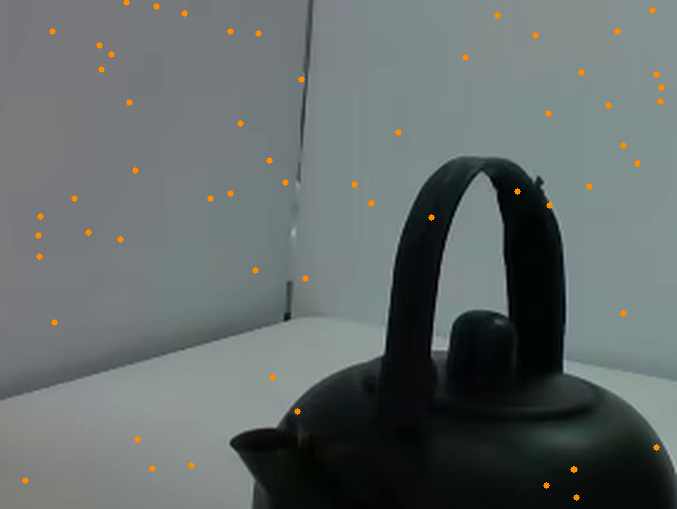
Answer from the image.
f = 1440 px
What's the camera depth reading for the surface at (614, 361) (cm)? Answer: about 87.1 centimeters
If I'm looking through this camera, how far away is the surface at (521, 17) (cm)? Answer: about 86.9 centimeters
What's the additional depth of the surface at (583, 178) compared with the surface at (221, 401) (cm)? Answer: about 13.4 centimeters
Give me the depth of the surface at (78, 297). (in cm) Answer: about 75.4 centimeters
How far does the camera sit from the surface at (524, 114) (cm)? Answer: about 87.6 centimeters
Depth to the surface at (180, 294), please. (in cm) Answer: about 83.9 centimeters
